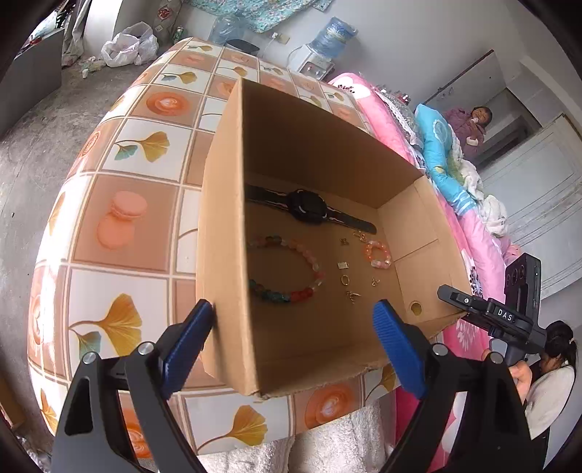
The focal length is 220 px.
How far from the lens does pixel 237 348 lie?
0.279ft

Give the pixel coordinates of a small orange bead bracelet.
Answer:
(369, 250)

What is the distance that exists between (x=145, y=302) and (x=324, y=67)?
6.803ft

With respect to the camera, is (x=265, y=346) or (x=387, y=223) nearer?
(x=265, y=346)

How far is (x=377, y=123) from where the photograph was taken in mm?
592

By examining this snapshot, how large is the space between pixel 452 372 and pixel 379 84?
2.529 metres

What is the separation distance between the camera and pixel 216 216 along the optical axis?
135 millimetres

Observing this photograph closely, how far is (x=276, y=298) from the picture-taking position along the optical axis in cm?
20.7

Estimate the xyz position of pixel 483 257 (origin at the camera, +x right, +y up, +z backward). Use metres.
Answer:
(0.648, -0.040, -0.545)

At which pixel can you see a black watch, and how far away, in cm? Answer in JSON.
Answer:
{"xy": [307, 205], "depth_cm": 26.4}

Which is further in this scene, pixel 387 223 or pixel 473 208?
pixel 473 208

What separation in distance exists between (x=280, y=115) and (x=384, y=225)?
25.0 centimetres

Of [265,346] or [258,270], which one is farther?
[258,270]

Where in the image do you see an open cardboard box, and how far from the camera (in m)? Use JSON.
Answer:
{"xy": [222, 254], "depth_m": 0.113}

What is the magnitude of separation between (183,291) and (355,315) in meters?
0.193

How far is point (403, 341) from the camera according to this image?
79 millimetres

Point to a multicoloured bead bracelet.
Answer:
[314,261]

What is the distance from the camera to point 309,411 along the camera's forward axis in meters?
0.181

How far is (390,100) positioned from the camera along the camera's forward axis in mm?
675

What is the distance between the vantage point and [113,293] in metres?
0.136

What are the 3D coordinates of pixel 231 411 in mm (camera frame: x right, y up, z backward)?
(-51, -142, -147)

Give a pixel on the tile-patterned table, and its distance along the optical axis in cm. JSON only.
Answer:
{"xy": [119, 226], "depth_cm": 15.8}

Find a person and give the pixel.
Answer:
(473, 127)
